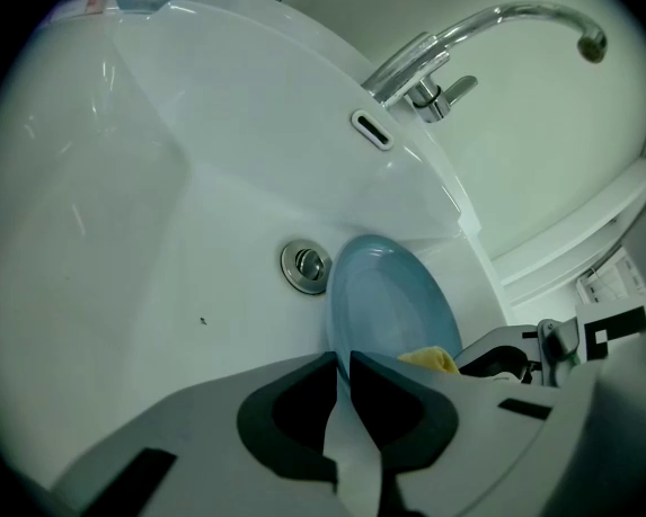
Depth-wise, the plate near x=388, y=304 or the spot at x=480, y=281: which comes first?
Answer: The plate near x=388, y=304 is closest.
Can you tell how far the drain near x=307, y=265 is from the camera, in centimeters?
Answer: The depth is 17 centimeters.
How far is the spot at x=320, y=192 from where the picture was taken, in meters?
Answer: Depth: 0.18 meters.
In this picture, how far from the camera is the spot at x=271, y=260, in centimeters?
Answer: Maybe 15 centimeters.
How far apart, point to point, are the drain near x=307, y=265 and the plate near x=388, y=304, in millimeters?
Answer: Roughly 105 millimeters in a straight line.
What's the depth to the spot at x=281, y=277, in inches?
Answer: Estimated at 6 inches.
